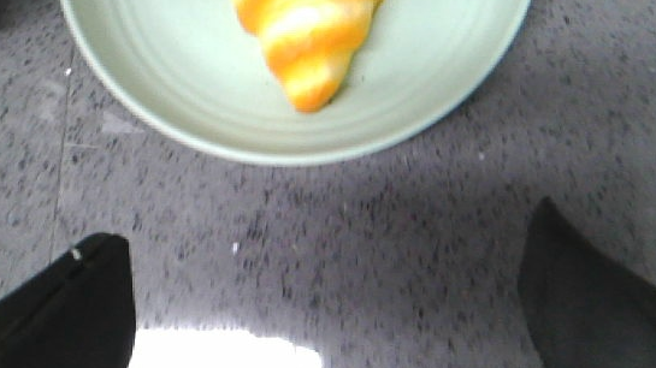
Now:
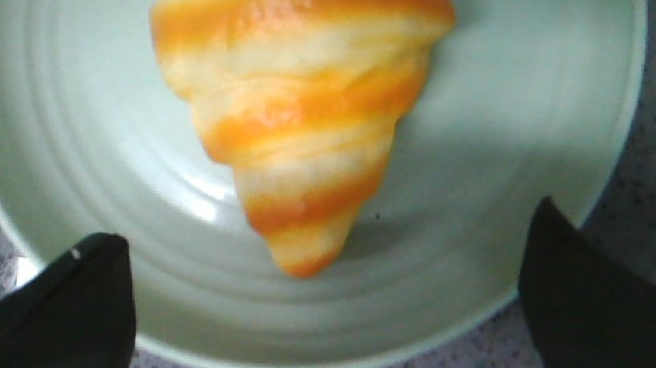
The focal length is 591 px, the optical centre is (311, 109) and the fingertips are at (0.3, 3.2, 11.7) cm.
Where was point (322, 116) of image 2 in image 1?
out of view
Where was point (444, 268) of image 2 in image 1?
[407, 108]
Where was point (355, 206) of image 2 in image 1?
[347, 50]
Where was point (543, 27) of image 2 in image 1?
out of view
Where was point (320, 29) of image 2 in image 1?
out of view
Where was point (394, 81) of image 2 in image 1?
out of view
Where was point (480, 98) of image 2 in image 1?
out of view
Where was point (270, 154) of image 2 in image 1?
[287, 4]
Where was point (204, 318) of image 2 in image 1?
[239, 140]
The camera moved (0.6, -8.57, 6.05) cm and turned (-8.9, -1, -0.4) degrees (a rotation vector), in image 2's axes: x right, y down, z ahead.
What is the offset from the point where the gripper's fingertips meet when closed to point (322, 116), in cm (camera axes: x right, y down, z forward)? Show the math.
Match in image 1: out of view, so can't triangulate
Depth by eye ~ 14.9 cm
Right of the camera = (x - centre x) * depth / focal length = (322 - 311) * 14.9 / 591 = 0.3 cm
Down from the camera = (y - centre y) * depth / focal length = (116 - 109) * 14.9 / 591 = 0.2 cm
Offset = (right, down, depth) - fingertips = (0.3, 0.2, 14.9) - (0.3, 3.2, 11.7) = (0.0, -3.0, 3.2) cm
If I closed now, would that point be between the fingertips? no
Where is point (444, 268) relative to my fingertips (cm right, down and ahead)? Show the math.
Match in image 1: (407, 108)
Lens distortion: small
Without the rotation = (407, 108) rotated by (8.9, 1, 0.4) degrees = (419, 16)
Disparity in y = 16 - 268 = -252 px
Pixels from centre = 16 - 109 = -93 px
Depth = (focal length * move down - pixels from centre * move ahead) / disparity = (591 * (-8.57) - (-93) * 6.05) / (-252) = (-5064.87 - (-562.65)) / (-252) = -4502.22 / (-252) = 17.9 cm
Right of the camera = (x - centre x) * depth / focal length = (444 - 311) * 17.9 / 591 = 4.0 cm
Down from the camera = (y - centre y) * depth / focal length = (268 - 109) * 17.9 / 591 = 4.8 cm
Offset = (right, down, depth) - fingertips = (4.0, 4.8, 17.9) - (0.3, 3.2, 11.7) = (3.7, 1.6, 6.2) cm
If I closed now, would that point be between the fingertips? no
